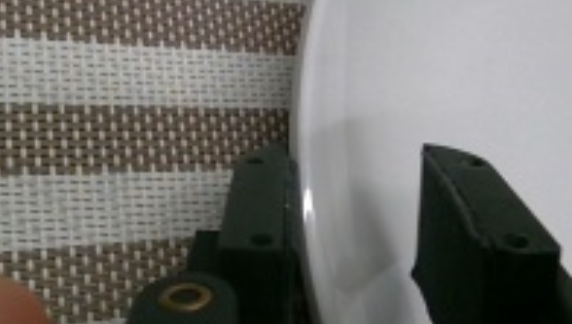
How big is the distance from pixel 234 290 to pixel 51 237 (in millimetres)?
38

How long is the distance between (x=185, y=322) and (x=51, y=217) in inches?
1.62

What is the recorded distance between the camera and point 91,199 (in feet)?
0.329

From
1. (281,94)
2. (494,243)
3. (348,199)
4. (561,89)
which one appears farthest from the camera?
(561,89)

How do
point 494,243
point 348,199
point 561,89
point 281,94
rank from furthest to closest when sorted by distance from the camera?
point 561,89
point 281,94
point 348,199
point 494,243

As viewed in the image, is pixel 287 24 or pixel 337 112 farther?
pixel 287 24

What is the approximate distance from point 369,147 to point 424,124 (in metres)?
0.019

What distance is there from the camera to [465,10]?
13.6 cm

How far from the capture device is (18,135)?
9.8cm

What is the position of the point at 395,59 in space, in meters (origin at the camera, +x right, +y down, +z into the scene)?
(0.020, -0.019, 0.115)

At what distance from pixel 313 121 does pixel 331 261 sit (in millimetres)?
20

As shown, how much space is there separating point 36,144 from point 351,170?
0.049m

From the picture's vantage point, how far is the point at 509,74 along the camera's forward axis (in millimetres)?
143

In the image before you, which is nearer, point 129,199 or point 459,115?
point 129,199

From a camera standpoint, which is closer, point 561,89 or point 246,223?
point 246,223

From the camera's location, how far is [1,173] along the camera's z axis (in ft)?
0.314

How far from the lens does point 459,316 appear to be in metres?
0.079

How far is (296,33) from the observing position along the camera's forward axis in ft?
0.418

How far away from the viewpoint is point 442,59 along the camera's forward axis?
128 mm

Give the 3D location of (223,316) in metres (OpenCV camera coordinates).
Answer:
(-0.006, 0.016, 0.066)

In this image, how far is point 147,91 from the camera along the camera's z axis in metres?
0.110

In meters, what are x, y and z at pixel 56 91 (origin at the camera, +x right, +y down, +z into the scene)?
(-0.037, -0.011, 0.103)

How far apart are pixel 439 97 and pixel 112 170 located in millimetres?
63
